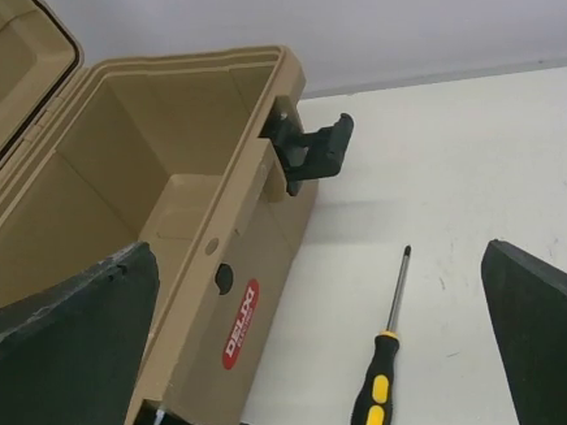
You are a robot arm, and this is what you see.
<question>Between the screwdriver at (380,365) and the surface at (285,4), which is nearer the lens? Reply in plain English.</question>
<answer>Measured from the camera, the closer of the surface at (285,4) and the screwdriver at (380,365) is the screwdriver at (380,365).</answer>
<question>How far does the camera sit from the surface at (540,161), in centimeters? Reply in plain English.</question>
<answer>The surface at (540,161) lies at roughly 55.1 centimeters from the camera.</answer>
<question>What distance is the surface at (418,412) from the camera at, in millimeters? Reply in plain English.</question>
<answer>The surface at (418,412) appears at a camera distance of 441 millimeters.</answer>
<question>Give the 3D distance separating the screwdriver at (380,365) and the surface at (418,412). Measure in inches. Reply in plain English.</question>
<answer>Straight-line distance, the screwdriver at (380,365) to the surface at (418,412): 1.8 inches.</answer>
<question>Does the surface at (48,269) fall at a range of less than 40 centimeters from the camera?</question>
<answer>no</answer>
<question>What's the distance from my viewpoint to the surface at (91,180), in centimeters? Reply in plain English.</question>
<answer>The surface at (91,180) is at a depth of 57.9 centimeters.</answer>
